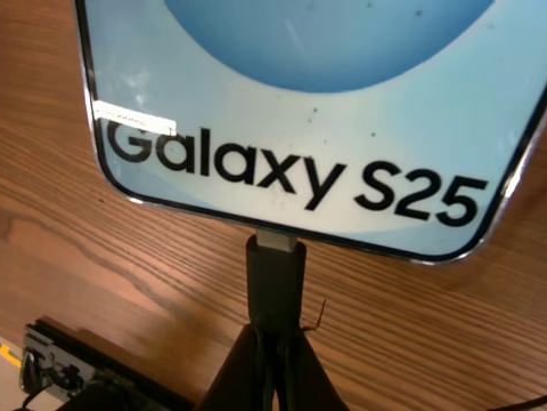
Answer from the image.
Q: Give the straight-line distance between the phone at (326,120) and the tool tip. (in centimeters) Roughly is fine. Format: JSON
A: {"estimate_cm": 6}
